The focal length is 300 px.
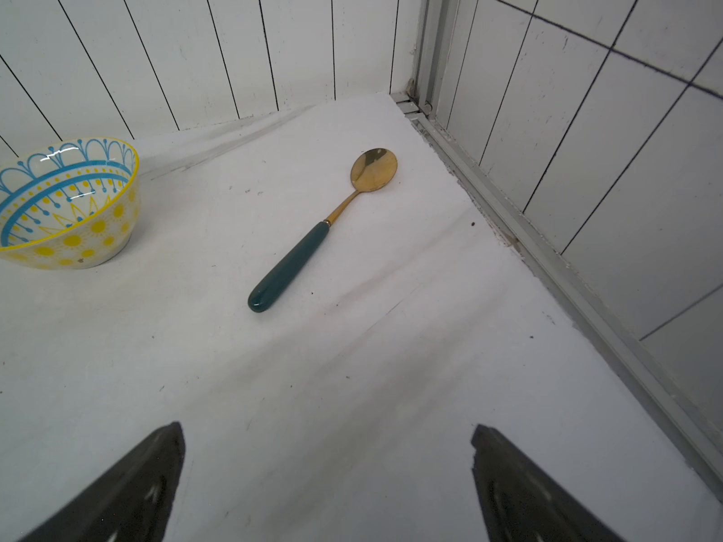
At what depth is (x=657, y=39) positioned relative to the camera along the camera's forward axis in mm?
208

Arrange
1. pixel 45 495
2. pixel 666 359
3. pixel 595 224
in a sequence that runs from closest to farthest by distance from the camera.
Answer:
pixel 45 495
pixel 666 359
pixel 595 224

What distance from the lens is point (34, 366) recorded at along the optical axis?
0.558 ft

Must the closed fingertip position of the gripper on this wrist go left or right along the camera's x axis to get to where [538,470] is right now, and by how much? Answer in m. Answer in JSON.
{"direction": "right", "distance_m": 0.053}

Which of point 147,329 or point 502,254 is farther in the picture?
point 502,254

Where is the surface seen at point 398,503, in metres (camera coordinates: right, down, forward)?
(0.016, 0.100, 0.142)

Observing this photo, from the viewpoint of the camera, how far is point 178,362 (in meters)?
0.17

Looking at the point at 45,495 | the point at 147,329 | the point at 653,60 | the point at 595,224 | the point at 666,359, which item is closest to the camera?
the point at 45,495

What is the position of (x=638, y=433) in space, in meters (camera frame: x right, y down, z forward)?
(0.139, 0.077, 0.170)

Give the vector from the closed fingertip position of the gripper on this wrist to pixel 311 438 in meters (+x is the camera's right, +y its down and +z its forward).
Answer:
(-0.017, 0.030, 0.061)

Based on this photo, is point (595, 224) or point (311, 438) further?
point (595, 224)

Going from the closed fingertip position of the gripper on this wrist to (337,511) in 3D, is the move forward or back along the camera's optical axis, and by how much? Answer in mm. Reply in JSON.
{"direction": "forward", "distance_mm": 44}

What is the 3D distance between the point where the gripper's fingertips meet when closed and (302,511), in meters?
0.07

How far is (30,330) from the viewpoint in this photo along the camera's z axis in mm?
184

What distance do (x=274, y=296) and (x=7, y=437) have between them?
0.16 m

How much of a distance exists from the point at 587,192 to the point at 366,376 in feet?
0.77

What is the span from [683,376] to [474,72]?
1.043 feet

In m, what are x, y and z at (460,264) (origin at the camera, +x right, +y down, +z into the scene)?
(0.071, -0.005, 0.233)

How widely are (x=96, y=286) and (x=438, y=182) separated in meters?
0.30

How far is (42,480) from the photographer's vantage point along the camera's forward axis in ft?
0.45

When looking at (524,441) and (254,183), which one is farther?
(254,183)

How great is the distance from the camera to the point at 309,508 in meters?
0.14

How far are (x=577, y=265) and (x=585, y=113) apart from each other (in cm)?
11.6

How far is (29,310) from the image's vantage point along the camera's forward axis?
0.19 m

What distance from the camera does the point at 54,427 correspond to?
0.15m

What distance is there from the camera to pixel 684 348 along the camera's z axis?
0.23m

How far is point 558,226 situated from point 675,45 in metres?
0.13
